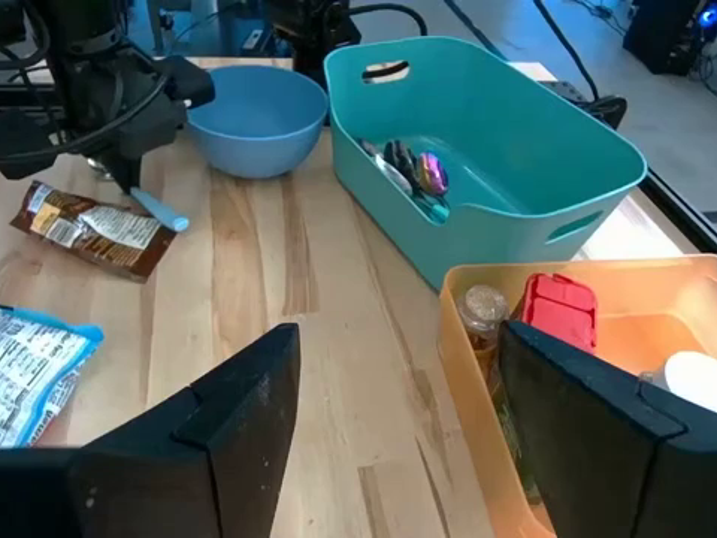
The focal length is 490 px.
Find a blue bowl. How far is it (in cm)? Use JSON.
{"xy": [257, 126], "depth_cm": 53.7}
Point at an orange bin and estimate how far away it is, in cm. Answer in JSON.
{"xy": [680, 304], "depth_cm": 42.5}
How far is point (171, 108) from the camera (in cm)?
38.0
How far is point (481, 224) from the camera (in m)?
0.336
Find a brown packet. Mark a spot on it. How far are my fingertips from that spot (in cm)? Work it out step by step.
Where the fingertips would meet: at (410, 348), depth ≈ 10.9 cm
Brown packet: at (108, 233), depth ≈ 41.4 cm
Forward = object depth − fingertip depth = 41.4 − 10.9 = 30.5 cm
Right of the fingertips ≈ -22.8 cm
Down from the fingertips ≈ -4.5 cm
Total distance = √(forward² + right² + down²) = √(30.5² + (-22.8)² + (-4.5)²) = 38.3 cm
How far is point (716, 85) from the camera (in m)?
2.956
